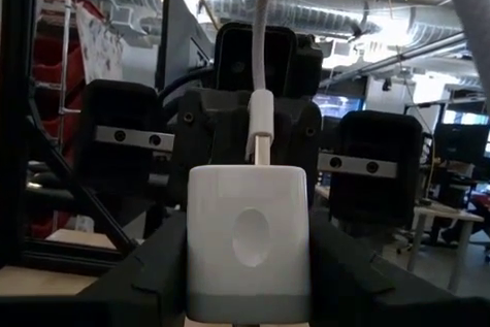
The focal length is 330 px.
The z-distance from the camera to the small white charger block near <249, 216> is 83 millimetres.
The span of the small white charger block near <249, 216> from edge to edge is 30 millimetres.
